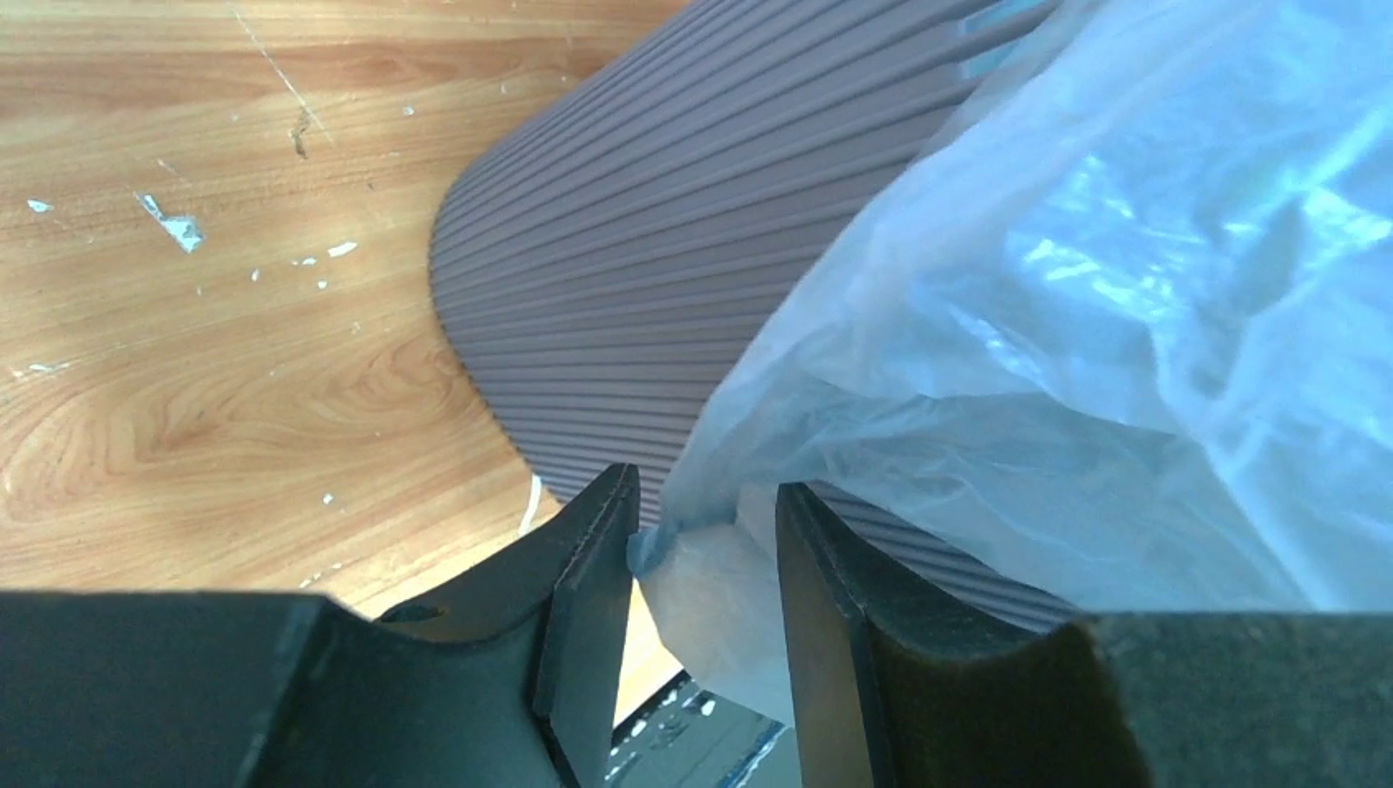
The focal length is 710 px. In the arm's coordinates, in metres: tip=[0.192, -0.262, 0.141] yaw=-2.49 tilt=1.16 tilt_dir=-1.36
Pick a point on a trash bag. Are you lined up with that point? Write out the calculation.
Trash bag: at (1173, 114)
Spot straight below the gripper: (436, 478)
Offset right in the image ≈ -0.015 m (measured in the arm's xy plane; from this camera angle, the point appears right of the landing spot)
Offset up in the image ≈ 0.044 m
Image right, in the arm's axes = (cos(yaw), sin(yaw)) = (cos(-2.49), sin(-2.49)) = (-0.795, -0.606)
Image up, in the arm's axes = (-sin(yaw), cos(yaw)) = (0.606, -0.795)
Move = offset right × image right + offset up × image up = -0.015 × (-0.795, -0.606) + 0.044 × (0.606, -0.795) = (0.039, -0.026) m
Target = tip + move = (0.192, -0.262) + (0.039, -0.026) = (0.231, -0.288) m
Length of the move = √(0.039² + (-0.026)²) = 0.047 m
Lined up (within 0.02 m)? 0.047 ≥ 0.02, so no
